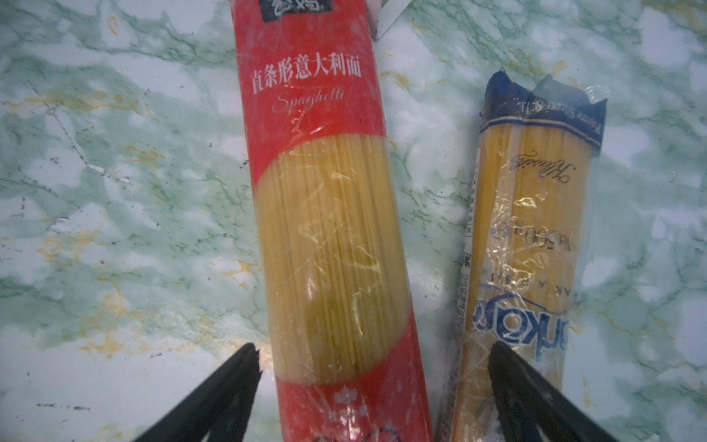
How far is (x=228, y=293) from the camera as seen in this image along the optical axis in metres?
0.148

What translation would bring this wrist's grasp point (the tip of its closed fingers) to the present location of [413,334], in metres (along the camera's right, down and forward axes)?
(0.023, 0.010, 0.039)

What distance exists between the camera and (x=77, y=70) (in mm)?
152

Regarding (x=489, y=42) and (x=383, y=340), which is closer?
(x=383, y=340)

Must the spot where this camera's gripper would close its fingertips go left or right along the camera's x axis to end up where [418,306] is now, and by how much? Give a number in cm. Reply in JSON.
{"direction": "right", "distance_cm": 3.1}

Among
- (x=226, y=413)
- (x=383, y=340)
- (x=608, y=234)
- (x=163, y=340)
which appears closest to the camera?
(x=226, y=413)

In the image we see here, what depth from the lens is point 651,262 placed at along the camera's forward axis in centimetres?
17.2

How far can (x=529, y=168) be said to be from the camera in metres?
0.135

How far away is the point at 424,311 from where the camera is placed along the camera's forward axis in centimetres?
15.6

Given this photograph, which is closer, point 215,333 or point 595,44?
point 215,333

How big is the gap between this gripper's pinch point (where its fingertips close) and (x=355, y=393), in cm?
3.5

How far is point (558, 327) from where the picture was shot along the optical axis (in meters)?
0.128

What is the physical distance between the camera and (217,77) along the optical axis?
158 millimetres

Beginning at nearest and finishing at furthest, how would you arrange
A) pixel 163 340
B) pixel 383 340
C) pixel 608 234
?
pixel 383 340, pixel 163 340, pixel 608 234

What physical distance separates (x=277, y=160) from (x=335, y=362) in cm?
9.8

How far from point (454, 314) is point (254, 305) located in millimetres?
124

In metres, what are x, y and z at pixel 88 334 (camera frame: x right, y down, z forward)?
(-0.161, 0.063, 0.140)

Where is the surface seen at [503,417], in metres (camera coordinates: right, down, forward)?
(0.045, 0.065, 0.085)

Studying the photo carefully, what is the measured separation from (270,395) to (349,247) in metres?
0.099

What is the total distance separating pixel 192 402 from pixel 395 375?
0.086 metres

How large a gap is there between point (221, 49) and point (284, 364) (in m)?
0.183

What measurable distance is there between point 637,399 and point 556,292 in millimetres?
115

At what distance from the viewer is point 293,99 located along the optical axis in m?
0.127

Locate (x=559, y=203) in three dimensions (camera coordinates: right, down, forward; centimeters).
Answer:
(9.9, -0.6, 13.1)

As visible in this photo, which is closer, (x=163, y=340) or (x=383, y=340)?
(x=383, y=340)

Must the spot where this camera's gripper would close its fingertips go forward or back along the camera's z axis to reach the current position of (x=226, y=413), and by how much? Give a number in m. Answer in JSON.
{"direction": "back", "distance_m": 0.022}

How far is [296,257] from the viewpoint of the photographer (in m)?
0.123
